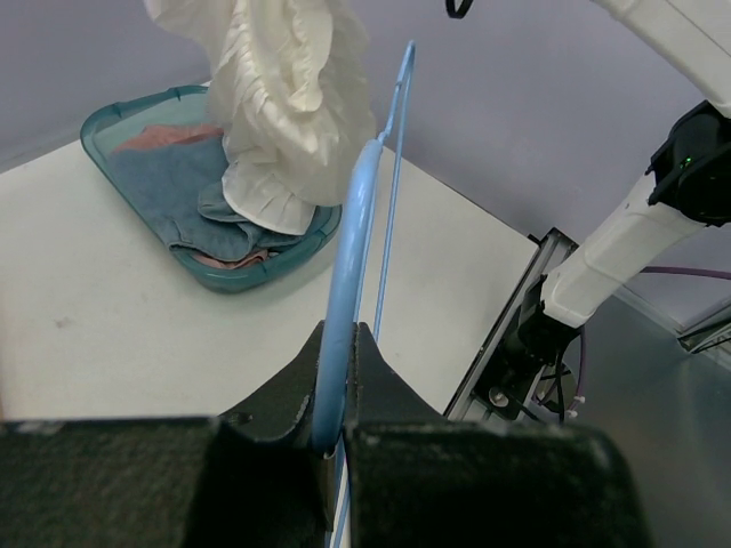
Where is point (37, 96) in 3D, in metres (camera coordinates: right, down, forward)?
(-0.478, -0.268, 0.651)

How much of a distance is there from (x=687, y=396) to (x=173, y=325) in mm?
792

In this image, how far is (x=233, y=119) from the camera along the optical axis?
1.535 feet

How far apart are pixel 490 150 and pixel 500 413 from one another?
48.3 centimetres

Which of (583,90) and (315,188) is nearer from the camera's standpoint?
(315,188)

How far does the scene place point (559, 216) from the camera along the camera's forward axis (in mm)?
839

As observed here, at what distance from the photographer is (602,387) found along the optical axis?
68.6cm

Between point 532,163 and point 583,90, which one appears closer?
point 583,90

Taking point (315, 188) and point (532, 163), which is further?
point (532, 163)

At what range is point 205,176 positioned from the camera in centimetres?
62.2

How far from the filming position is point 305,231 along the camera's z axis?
590mm

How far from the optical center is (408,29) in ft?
2.557

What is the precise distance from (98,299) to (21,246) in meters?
0.133

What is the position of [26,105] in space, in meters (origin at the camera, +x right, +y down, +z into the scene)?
(-0.490, -0.252, 0.646)

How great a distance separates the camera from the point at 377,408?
3.09 inches

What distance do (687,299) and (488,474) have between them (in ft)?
3.066

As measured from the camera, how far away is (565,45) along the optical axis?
66.1cm

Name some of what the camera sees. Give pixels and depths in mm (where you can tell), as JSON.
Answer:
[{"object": "skirt", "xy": [291, 104], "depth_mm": 436}, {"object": "hanger", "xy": [351, 228]}, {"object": "basket", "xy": [114, 118], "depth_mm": 657}]
